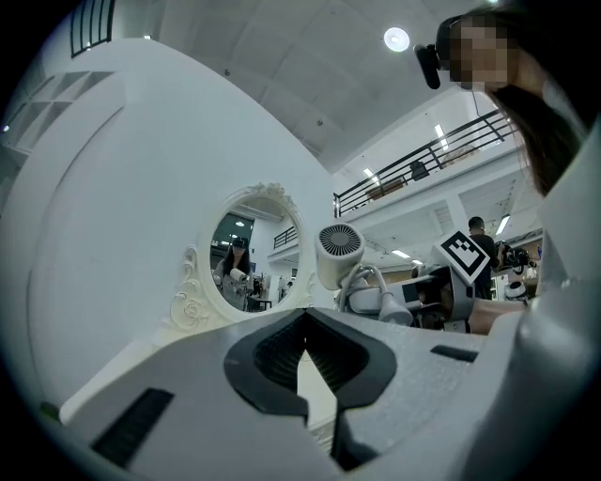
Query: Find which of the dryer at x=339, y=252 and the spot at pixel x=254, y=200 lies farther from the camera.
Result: spot at pixel x=254, y=200
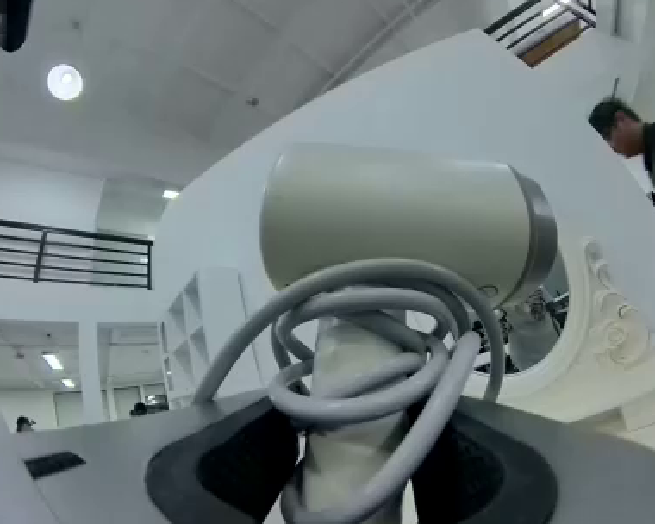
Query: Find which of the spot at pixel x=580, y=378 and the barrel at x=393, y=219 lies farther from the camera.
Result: spot at pixel x=580, y=378
